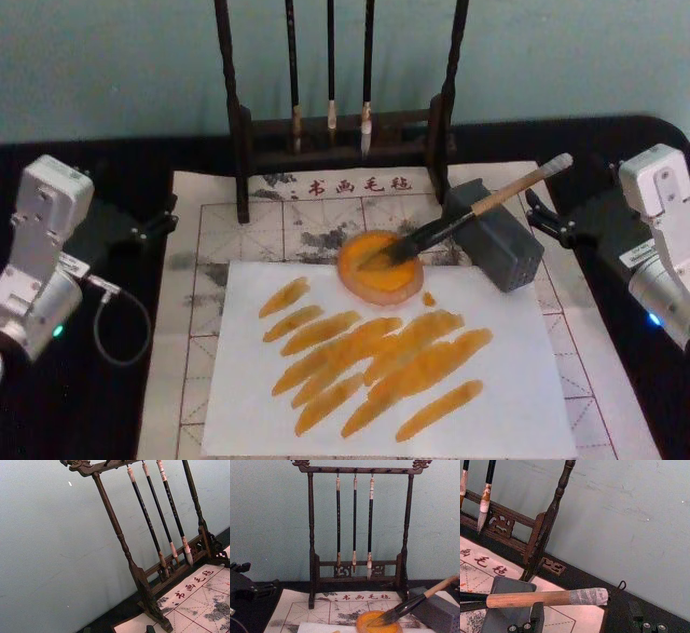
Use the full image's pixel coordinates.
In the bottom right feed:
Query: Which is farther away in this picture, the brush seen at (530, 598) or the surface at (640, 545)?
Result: The surface at (640, 545)
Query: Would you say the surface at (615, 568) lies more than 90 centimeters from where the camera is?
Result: No
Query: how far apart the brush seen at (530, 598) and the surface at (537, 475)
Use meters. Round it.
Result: About 0.28 meters
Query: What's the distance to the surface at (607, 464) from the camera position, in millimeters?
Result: About 365 millimeters
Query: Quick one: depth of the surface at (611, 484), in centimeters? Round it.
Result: About 38 centimeters
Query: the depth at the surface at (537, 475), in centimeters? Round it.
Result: About 41 centimeters
